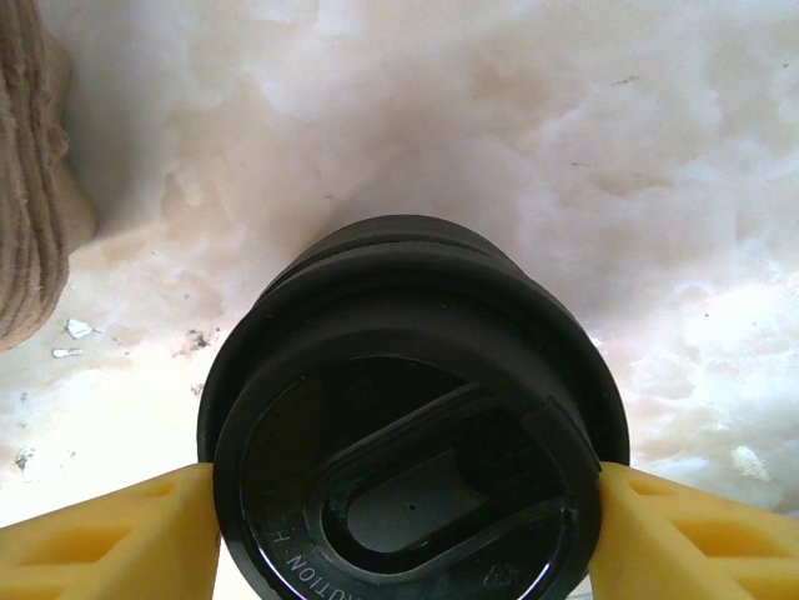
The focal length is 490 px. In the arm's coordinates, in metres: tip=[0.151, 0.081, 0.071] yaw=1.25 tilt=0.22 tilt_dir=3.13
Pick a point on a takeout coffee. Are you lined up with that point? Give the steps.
Takeout coffee: at (406, 413)
Spot straight below the gripper: (403, 491)
Offset right in the image ≈ 0.001 m
Offset up in the image ≈ 0.019 m
Image right, in the arm's axes = (cos(yaw), sin(yaw)) = (cos(1.25), sin(1.25)) = (0.315, 0.949)
Image up, in the arm's axes = (-sin(yaw), cos(yaw)) = (-0.949, 0.315)
Move = offset right · image right + offset up · image up = 0.001 · (0.315, 0.949) + 0.019 · (-0.949, 0.315) = (-0.018, 0.007) m
New position = tip + move = (0.151, 0.081) + (-0.018, 0.007) = (0.133, 0.088) m
Distance to move = √((-0.018)² + 0.007²) = 0.019 m
Lined up (within 0.02 m)? 0.019 < 0.02, so yes
